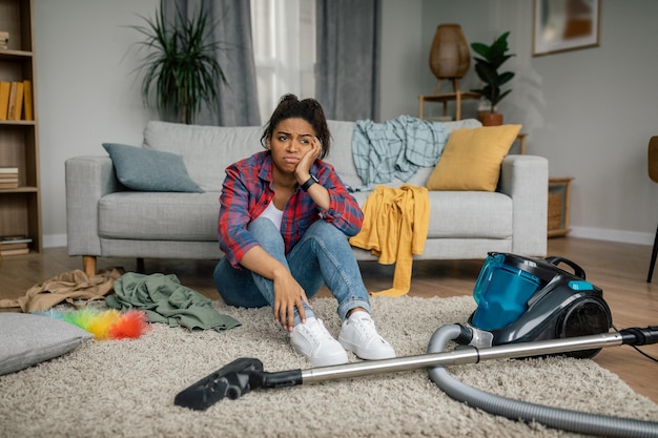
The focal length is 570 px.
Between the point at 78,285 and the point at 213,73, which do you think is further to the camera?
the point at 213,73

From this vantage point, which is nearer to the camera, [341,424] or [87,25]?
[341,424]

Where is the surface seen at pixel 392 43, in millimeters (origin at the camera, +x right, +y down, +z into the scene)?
(619, -1709, 5551)

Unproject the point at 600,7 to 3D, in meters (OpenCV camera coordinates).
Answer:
(1.97, -1.53, 4.14)

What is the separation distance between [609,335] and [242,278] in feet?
3.50

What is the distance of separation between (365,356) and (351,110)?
13.2 ft

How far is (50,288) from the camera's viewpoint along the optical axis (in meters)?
2.12

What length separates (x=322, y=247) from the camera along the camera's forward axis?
61.9 inches

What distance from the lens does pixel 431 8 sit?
557 cm

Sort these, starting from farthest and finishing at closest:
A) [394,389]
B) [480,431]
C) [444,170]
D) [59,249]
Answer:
[59,249]
[444,170]
[394,389]
[480,431]

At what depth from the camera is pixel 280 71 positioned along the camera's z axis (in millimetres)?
4859

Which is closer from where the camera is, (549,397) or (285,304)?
(549,397)

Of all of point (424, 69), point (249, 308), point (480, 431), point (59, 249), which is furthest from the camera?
point (424, 69)

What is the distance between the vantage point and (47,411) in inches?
45.3

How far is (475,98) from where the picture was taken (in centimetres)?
491

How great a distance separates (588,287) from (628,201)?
301cm

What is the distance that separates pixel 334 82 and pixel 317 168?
3.52m

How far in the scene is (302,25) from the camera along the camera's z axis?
4.96 meters

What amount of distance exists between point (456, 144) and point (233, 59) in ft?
7.05

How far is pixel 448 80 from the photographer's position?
17.2 feet

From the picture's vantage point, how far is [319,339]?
141 cm

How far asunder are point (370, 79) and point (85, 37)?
2.49 m

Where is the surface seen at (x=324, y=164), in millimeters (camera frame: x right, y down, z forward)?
(-14, -165, 1726)
